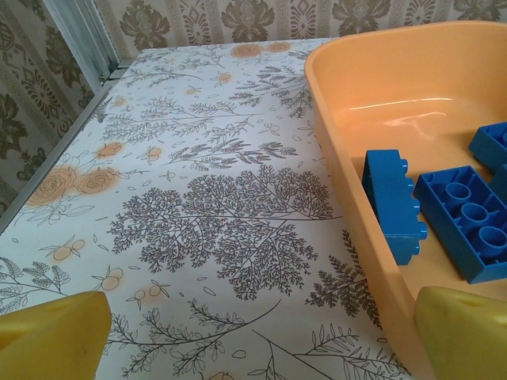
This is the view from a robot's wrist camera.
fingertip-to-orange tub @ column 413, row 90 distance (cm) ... 24
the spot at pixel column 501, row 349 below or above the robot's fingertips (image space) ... below
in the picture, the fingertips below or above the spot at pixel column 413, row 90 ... below
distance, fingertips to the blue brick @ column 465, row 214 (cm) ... 14
